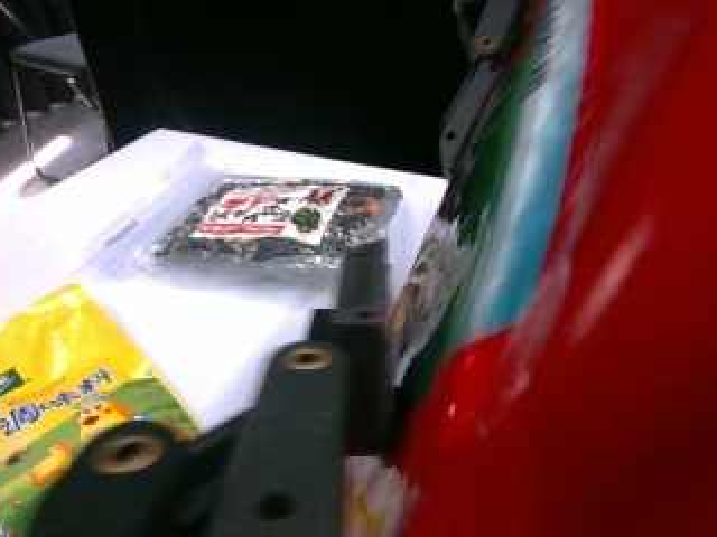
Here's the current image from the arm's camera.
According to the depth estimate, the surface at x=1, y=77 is 1.990 m from the camera.
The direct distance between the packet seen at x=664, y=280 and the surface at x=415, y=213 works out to 0.445 m.
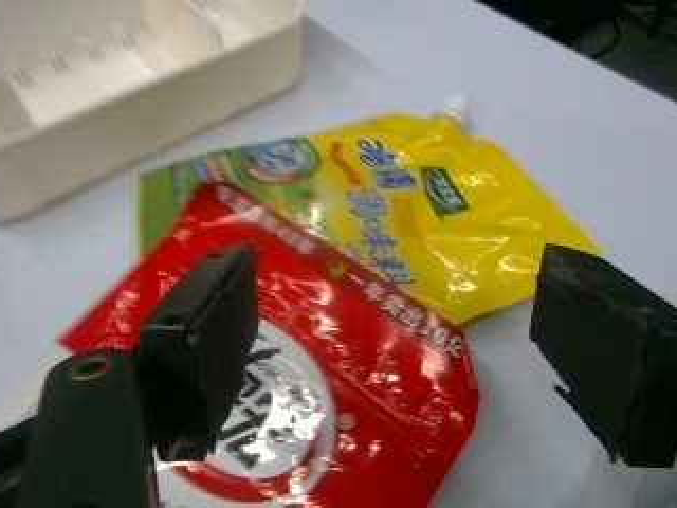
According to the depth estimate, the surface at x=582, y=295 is 0.081 m from the camera.
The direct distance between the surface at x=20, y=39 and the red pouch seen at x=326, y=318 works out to 0.293 m.
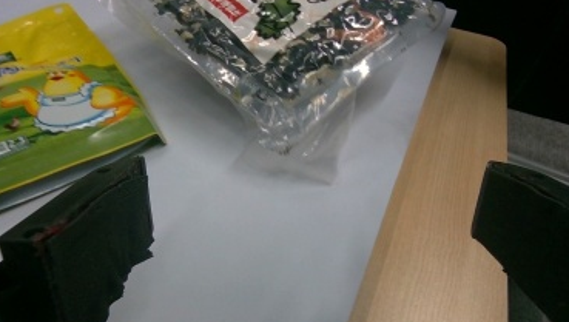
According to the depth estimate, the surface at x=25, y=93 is 0.207 m from the camera.
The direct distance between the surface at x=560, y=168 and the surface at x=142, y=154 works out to 1.453 m.
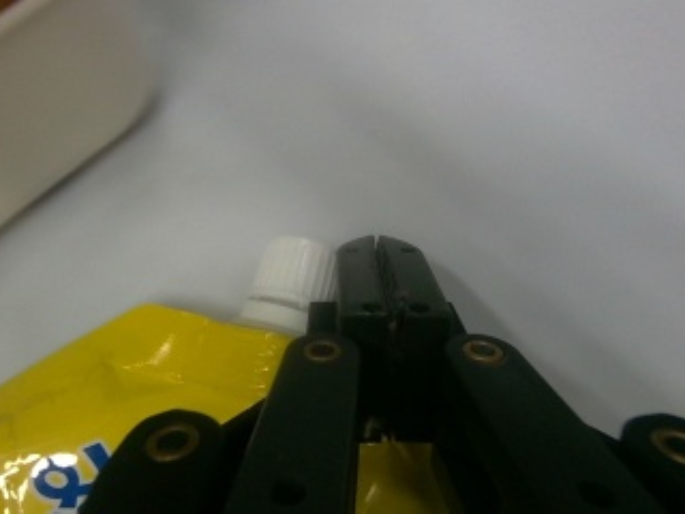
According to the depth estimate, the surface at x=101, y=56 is 0.112 m from the camera.
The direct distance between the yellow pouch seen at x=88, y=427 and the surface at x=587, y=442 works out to 0.074 m.
